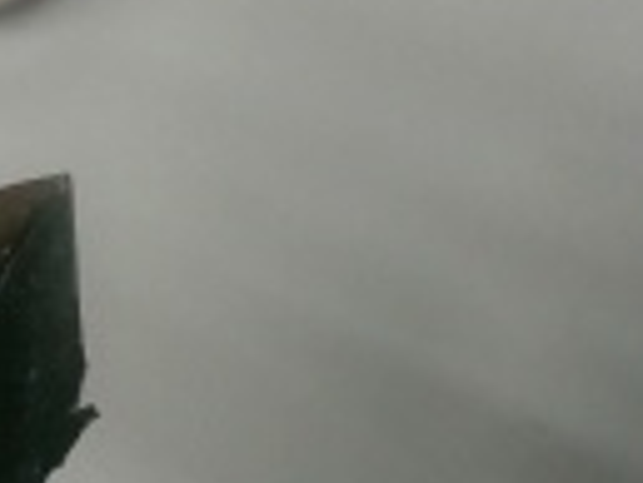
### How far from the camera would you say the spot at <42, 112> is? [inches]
8.6 in

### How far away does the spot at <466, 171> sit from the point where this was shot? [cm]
19.2 cm

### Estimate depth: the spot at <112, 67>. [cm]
21.7 cm

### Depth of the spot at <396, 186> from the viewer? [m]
0.194 m

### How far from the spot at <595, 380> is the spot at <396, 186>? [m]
0.049 m

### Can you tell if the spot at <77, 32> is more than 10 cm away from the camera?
yes

